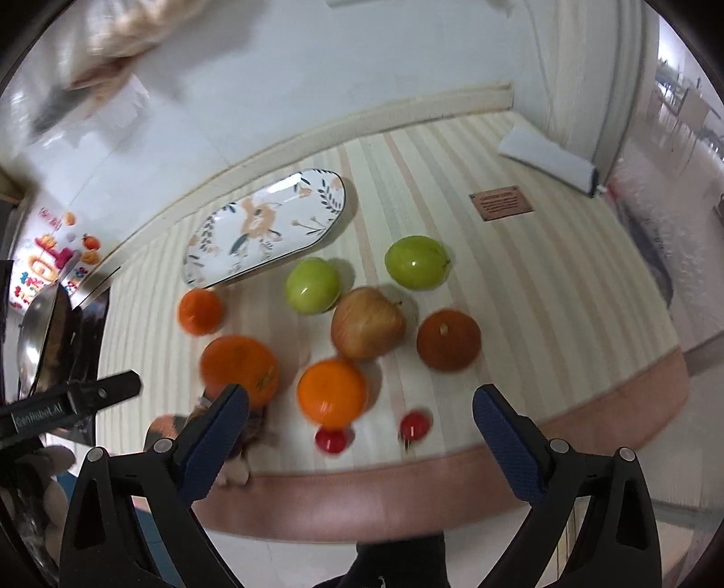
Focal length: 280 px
What is the position of the brown card expressed in the camera frame? Axes: x right, y down, z forward. Answer in m.
Answer: (0.172, -0.129, 0.297)
Tell me the coordinates of the reddish apple in the camera's frame of reference, where the axes are x right, y down, z forward, in m.
Answer: (0.006, 0.013, 0.227)
